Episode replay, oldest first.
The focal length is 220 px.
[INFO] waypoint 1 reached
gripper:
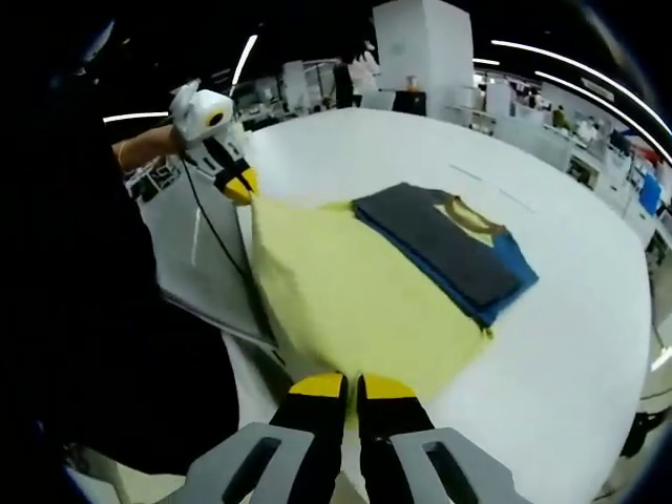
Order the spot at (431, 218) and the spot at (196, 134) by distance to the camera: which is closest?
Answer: spot at (196, 134)
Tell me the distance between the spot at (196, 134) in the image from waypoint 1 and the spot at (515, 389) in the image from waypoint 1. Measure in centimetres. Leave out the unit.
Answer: 46.6
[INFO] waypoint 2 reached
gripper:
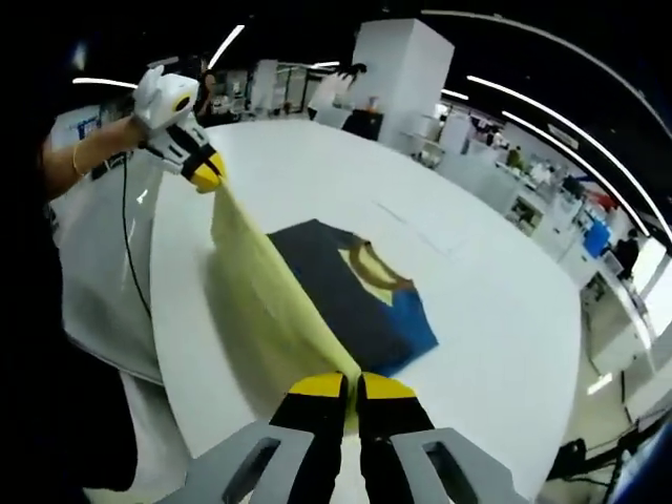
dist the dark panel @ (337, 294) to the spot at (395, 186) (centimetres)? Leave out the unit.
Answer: 51.4
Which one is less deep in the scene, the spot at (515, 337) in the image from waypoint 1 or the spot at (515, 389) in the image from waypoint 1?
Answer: spot at (515, 389) in the image from waypoint 1
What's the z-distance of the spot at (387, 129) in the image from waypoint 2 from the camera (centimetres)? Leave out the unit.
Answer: 240.5
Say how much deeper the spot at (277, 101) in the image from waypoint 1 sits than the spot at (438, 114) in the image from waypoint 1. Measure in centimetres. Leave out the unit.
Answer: 180.2
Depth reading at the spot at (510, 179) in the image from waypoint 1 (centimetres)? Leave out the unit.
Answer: 47.2
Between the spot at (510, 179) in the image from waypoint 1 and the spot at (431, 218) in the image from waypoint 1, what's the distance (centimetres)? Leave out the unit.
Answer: 37.9
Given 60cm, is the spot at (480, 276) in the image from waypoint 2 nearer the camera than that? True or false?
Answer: True.
